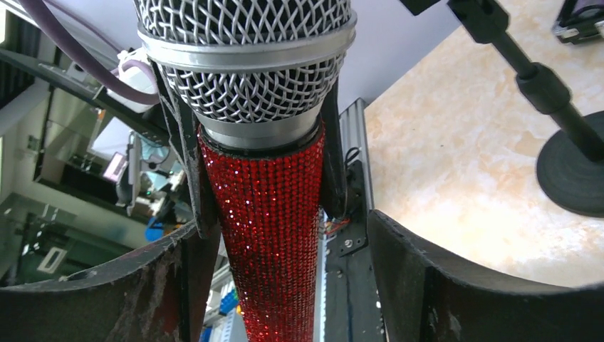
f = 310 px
Would a 50mm advance of the TCP along its approach vector fall short of the black disc near (x=569, y=176)? (yes/no)
yes
Would a 230mm advance of the TCP along its approach vector fall short of the stand near (x=571, y=156)? (yes/no)
no
From the wrist camera view, how far is the glittery red microphone near (x=246, y=55) from the fingertips in millimeters? Tell me briefly.
The gap from the gripper tips to the glittery red microphone near (x=246, y=55) is around 100mm.
